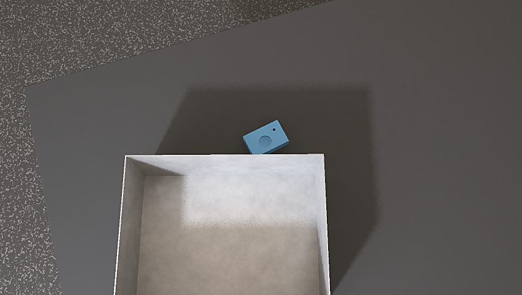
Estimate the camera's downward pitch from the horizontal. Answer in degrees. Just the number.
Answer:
72
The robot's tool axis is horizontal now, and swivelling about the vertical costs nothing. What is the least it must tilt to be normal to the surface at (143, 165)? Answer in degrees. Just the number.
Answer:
0
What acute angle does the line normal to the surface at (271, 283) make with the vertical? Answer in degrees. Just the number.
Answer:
0
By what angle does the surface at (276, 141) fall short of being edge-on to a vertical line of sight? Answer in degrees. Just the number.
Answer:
90
